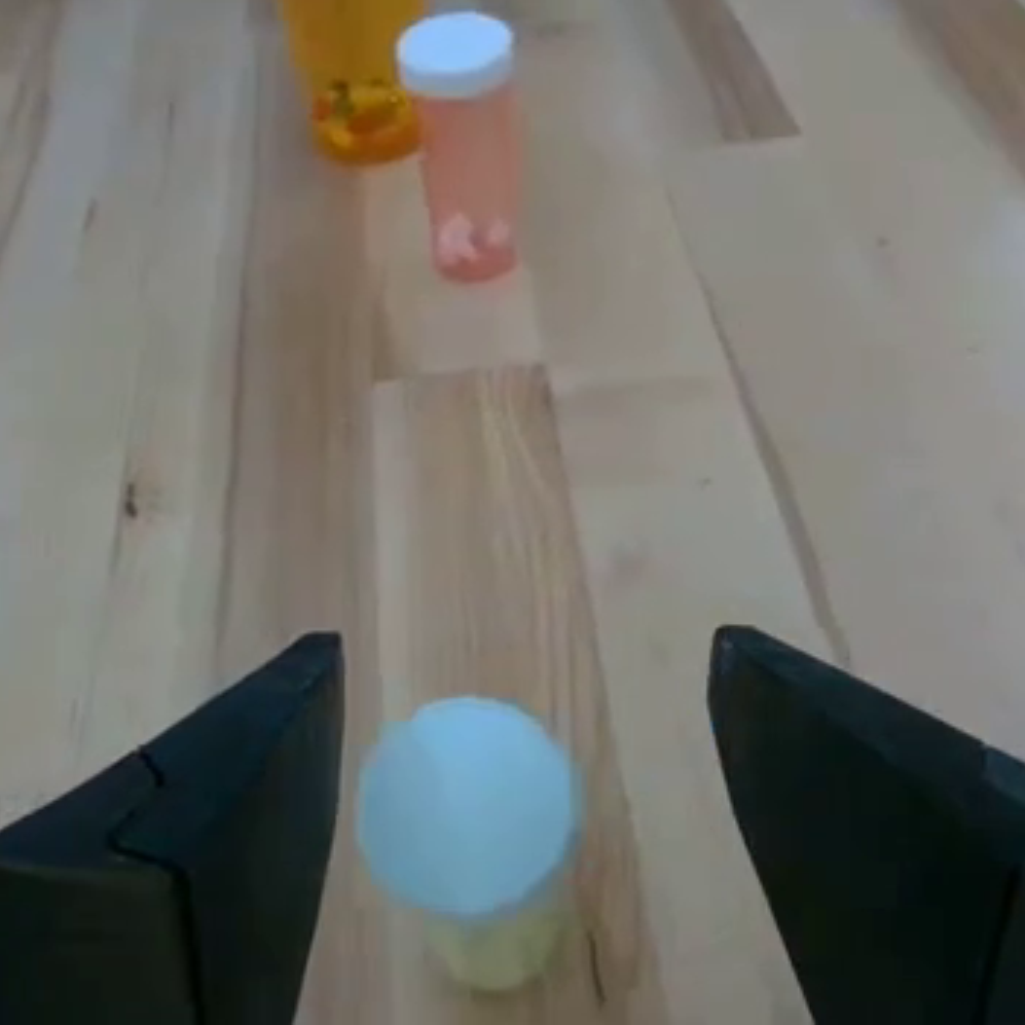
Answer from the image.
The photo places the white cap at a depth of 11 cm.
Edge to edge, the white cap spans 3 cm.
